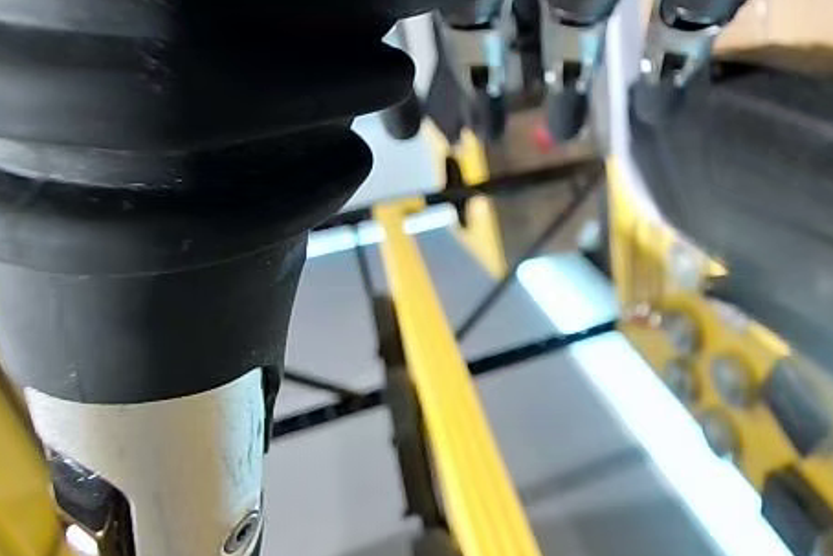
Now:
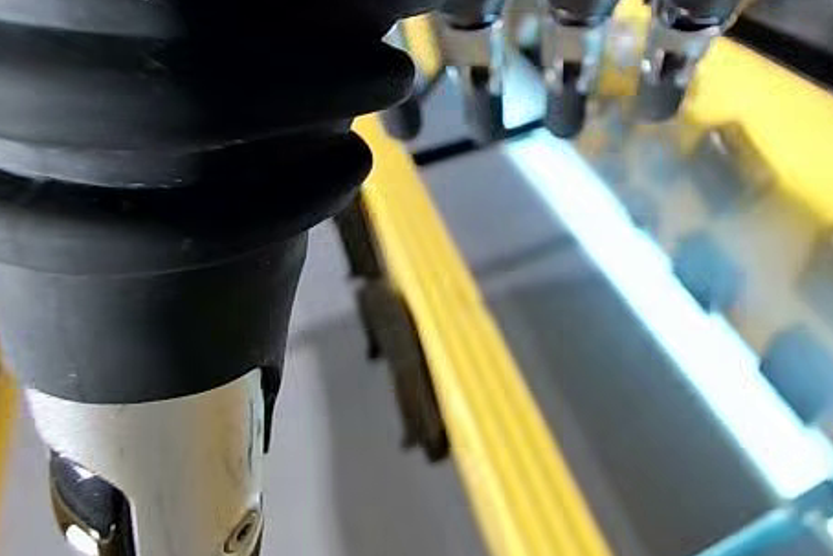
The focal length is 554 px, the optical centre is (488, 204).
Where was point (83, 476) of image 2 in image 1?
on the gripper
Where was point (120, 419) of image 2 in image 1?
on the gripper
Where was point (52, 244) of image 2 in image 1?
on the gripper
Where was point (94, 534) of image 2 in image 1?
on the gripper
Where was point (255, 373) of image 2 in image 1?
on the gripper
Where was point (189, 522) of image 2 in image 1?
on the gripper
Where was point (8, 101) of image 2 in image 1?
on the gripper
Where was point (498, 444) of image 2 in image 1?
out of view
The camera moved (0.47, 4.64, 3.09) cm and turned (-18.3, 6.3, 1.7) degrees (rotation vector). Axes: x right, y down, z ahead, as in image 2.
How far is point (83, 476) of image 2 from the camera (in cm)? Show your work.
In image 1: it moves with the camera, so can't triangulate
Depth by eye ~ 6.9 cm
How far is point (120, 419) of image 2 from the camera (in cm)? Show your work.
In image 1: it moves with the camera, so can't triangulate
Depth by eye ~ 6.6 cm
